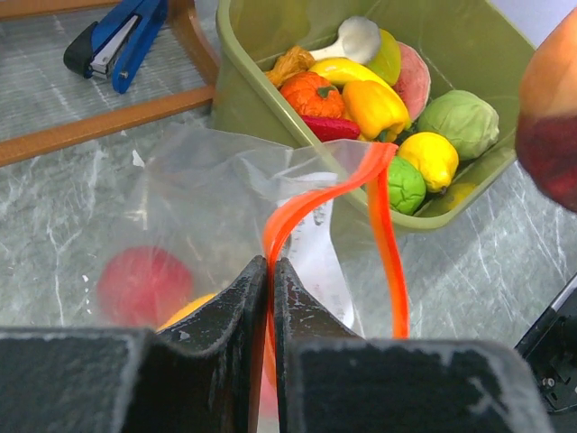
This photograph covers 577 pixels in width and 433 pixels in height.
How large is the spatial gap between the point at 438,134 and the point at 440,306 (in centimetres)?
21.2

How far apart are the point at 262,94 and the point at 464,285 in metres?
0.369

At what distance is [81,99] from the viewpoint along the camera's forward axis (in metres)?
0.421

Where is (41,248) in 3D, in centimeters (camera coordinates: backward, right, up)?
(-34.9, -22.3, -2.9)

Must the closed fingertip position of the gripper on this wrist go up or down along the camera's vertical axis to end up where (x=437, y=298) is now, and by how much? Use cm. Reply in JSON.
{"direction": "down", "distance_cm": 8.2}

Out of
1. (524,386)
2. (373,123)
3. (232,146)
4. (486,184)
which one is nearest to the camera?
(524,386)

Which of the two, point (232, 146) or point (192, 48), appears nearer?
point (232, 146)

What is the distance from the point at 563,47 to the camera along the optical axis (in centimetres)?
13.2

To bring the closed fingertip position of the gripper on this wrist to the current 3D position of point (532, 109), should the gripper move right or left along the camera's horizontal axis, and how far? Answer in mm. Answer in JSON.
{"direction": "right", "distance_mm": 102}

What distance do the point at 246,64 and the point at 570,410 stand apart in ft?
1.779

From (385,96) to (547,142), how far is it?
325mm

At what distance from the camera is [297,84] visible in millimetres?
438

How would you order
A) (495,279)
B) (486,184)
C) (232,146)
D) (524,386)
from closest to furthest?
(524,386) < (486,184) < (232,146) < (495,279)

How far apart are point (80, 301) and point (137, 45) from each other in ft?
0.904

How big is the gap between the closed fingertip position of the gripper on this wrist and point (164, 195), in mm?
277

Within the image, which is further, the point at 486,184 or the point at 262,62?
the point at 262,62

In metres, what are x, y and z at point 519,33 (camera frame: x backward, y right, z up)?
(-0.477, 0.285, 0.225)

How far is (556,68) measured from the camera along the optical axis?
13.5 cm

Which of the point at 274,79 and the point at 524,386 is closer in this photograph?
the point at 524,386

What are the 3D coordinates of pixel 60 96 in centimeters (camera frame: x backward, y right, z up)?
(-41.4, -24.5, 12.8)

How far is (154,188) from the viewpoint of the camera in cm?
40.4

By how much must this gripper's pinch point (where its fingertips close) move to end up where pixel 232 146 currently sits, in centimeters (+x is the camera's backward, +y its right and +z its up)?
(-23.9, -4.9, 8.8)

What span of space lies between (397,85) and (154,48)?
1.092 ft

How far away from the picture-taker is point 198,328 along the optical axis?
0.266ft

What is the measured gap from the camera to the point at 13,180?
36.4 centimetres

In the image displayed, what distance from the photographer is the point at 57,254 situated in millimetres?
351

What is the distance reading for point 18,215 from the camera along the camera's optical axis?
0.353 m
